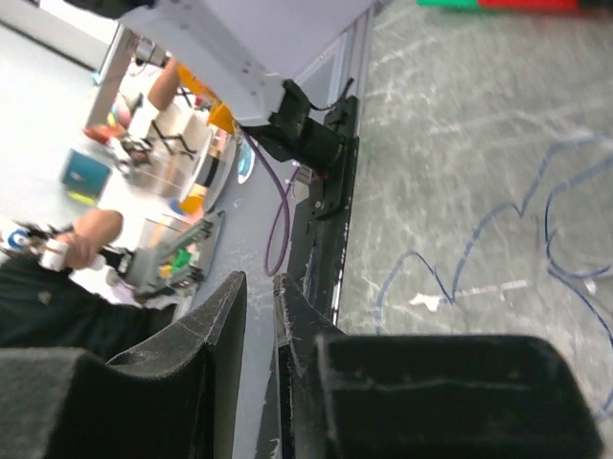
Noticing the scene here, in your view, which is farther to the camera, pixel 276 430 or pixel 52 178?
pixel 52 178

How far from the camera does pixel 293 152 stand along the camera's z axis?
562 mm

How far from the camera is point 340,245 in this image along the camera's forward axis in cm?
53.0

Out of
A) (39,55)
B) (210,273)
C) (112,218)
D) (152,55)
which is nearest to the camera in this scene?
(210,273)

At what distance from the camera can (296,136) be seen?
0.54 m

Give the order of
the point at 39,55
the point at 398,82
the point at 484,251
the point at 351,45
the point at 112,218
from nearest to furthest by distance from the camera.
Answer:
the point at 484,251
the point at 398,82
the point at 351,45
the point at 112,218
the point at 39,55

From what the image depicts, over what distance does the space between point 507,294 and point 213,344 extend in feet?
1.01

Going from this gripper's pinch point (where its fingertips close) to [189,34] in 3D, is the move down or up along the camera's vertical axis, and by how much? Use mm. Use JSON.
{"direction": "up", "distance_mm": 209}

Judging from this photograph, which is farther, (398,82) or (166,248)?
(166,248)

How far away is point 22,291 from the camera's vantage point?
998mm

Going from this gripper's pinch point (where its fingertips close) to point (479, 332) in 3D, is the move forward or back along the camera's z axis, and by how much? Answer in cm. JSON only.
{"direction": "forward", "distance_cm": 19.0}

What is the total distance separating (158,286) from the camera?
1.08 m

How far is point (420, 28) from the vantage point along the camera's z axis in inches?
22.70

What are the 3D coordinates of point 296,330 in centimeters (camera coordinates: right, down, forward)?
(-0.2, 2.1, 8.8)

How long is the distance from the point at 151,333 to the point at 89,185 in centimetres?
199.7

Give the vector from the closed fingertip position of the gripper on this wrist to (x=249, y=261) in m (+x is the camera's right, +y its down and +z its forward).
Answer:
(-0.085, 0.038, 0.579)

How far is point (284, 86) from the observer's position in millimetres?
510

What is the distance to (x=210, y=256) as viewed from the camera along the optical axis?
0.89 m

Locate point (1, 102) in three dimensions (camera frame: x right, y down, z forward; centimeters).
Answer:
(-209.7, -87.2, 268.0)

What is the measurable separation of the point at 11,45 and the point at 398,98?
339.3 cm

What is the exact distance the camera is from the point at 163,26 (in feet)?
1.25

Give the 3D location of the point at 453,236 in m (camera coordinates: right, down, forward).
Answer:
(0.135, 0.007, 0.395)

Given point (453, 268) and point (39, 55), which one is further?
point (39, 55)

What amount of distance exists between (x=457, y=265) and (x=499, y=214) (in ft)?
0.18

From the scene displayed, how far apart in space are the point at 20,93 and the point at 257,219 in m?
2.94

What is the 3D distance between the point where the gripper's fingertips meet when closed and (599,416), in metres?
0.24

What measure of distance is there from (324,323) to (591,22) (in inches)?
16.12
